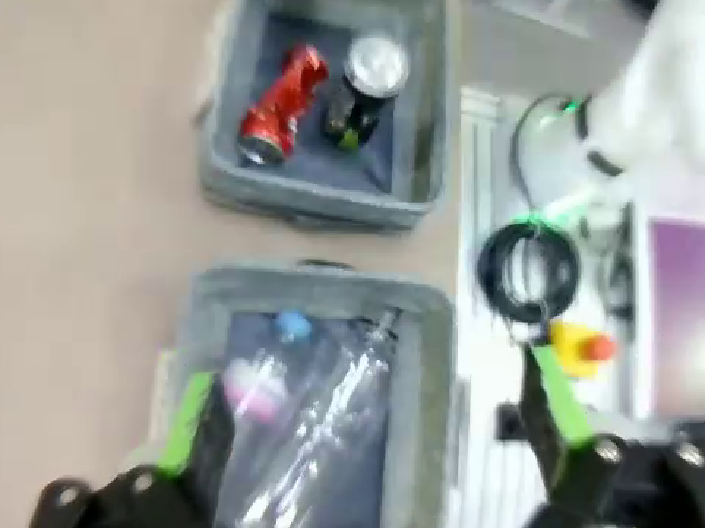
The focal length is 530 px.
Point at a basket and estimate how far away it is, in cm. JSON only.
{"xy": [325, 204], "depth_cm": 47.6}
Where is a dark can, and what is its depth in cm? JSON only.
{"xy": [366, 87], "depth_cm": 44.3}
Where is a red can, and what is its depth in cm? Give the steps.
Location: (283, 107)
Endpoints: (254, 161), (309, 46)
Apparent size = √((309 − 254)² + (161 − 46)²) = 127 px
Physical size ≈ 13.1 cm
Depth = focal length × physical size ÷ apparent size = 530 × 13.1 ÷ 127 = 54.7 cm
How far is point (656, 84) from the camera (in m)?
0.532
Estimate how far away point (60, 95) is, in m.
0.494
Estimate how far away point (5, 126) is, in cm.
46.9
